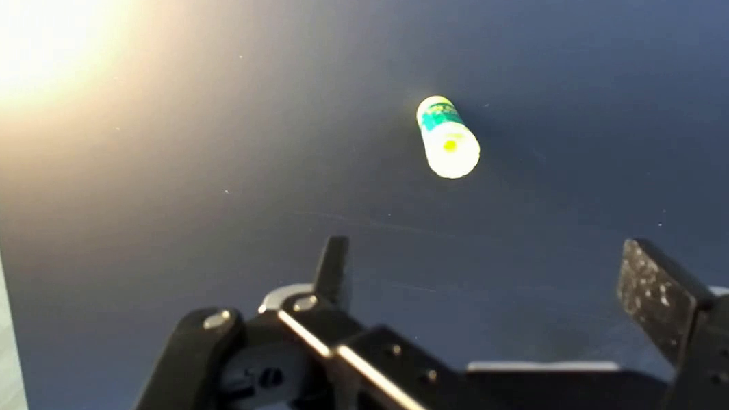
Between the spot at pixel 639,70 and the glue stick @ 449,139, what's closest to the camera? Of the spot at pixel 639,70 and the glue stick @ 449,139, the camera is closer to the glue stick @ 449,139.
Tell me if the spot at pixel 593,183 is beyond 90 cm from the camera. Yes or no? No.
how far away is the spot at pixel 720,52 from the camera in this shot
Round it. Measured from the camera, the spot at pixel 720,52 is 37 cm away.
